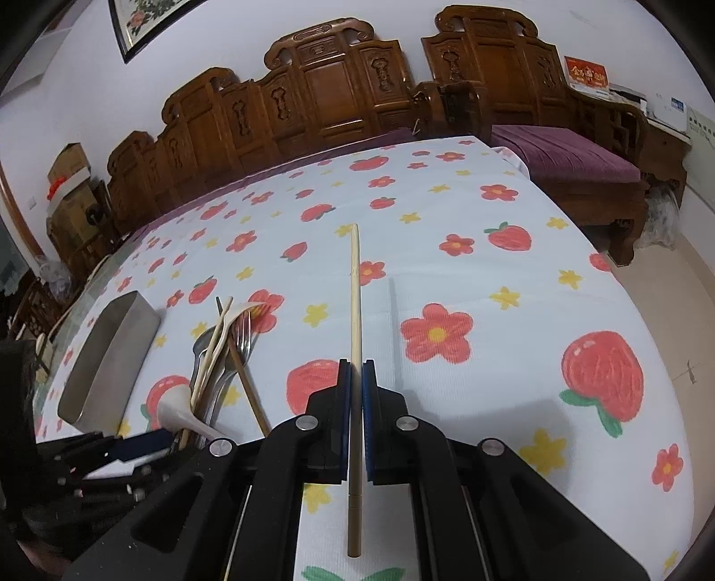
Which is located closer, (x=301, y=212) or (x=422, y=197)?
(x=422, y=197)

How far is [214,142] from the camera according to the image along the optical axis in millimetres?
1130

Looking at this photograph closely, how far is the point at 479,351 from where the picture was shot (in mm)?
179

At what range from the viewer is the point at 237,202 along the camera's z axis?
0.562 m

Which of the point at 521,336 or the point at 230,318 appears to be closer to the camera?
the point at 521,336

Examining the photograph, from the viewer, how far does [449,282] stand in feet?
0.758

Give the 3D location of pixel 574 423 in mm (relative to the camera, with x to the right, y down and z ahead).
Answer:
(138, 77, 120)

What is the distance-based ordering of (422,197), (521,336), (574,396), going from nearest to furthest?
(574,396), (521,336), (422,197)

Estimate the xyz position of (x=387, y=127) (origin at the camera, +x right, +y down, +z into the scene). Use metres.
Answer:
(0.137, -0.764, 1.031)

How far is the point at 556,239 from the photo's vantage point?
0.759ft

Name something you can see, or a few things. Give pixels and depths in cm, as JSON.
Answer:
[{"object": "light chopstick", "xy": [355, 295], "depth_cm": 16.7}, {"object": "strawberry-print tablecloth", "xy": [491, 277], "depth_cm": 22.2}]

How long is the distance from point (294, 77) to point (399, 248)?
1.222m

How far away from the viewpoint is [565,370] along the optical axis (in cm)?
14.6

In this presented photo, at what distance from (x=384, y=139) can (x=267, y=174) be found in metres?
0.518

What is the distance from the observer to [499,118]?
0.918 m

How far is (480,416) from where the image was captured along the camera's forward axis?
0.148 meters

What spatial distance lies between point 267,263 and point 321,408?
0.274 m

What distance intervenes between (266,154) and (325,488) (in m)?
1.373
